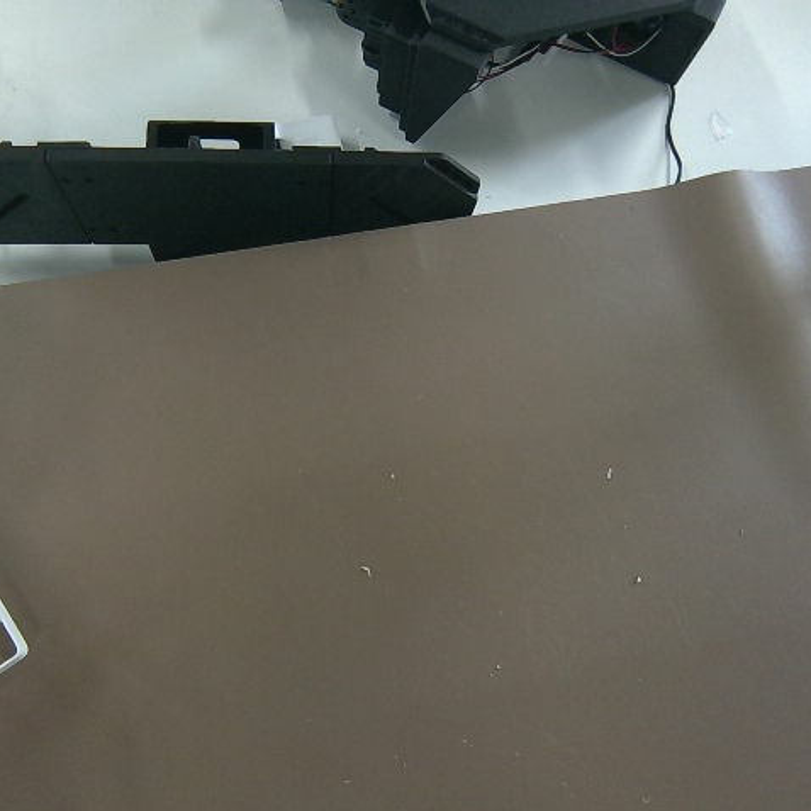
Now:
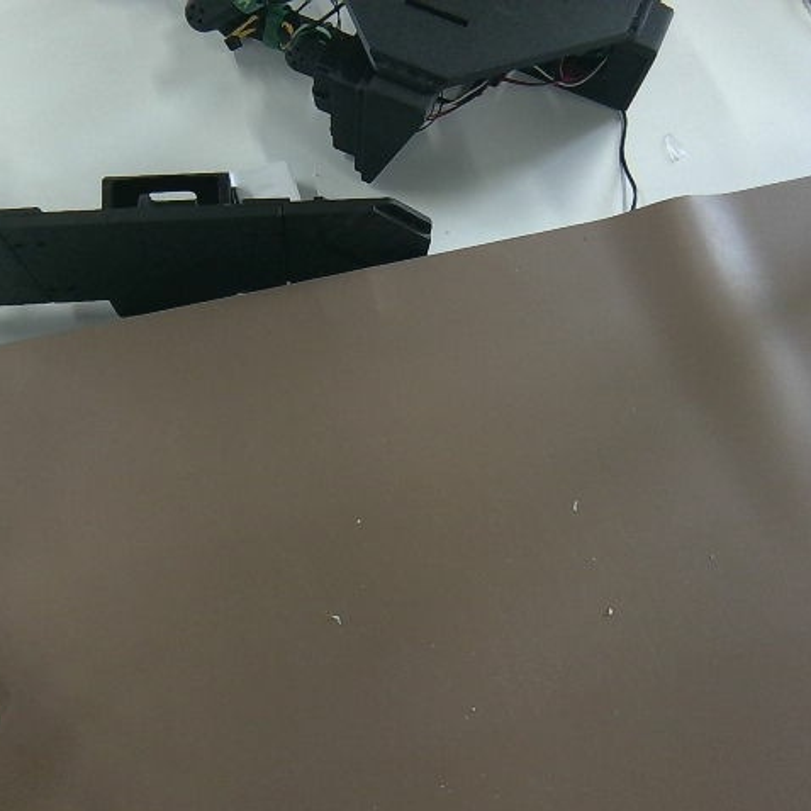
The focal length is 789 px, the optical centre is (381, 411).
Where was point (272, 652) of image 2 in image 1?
[301, 599]
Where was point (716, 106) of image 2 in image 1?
[766, 85]
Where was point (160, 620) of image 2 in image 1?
[191, 561]
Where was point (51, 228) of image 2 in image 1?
[100, 163]
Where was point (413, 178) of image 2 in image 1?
[457, 141]
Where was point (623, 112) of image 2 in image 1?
[671, 87]
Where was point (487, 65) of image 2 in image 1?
[543, 26]
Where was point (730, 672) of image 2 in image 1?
[754, 646]
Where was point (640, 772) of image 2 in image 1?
[659, 738]
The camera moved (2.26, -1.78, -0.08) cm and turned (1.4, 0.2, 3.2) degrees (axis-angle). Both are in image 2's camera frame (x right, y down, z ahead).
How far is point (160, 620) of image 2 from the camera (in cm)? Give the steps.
Match in image 1: (191, 561)
Lens distortion: small
Corrected for the turn = (191, 561) rotated by (-1.4, -0.2, -3.2) degrees = (196, 592)
Disparity in x = 196 - 160 = 36 px
Pixels from centre = 196 - 381 = -185 px
Depth = (focal length × move right - pixels from centre × move ahead) / disparity = (789 × 2.26 - (-185) × (-0.08)) / 36 = (1783.14 - 14.8) / 36 = 1768.34 / 36 = 49.1 cm
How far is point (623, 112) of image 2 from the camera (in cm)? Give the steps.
Match in image 1: (671, 87)
Lens distortion: small
Corrected for the turn = (671, 87) rotated by (-1.4, -0.2, -3.2) degrees = (647, 94)
Disparity in x = 647 - 623 = 24 px
Pixels from centre = 647 - 381 = 266 px
Depth = (focal length × move right - pixels from centre × move ahead) / disparity = (789 × 2.26 - 266 × (-0.08)) / 24 = (1783.14 - (-21.28)) / 24 = 1804.42 / 24 = 75.2 cm
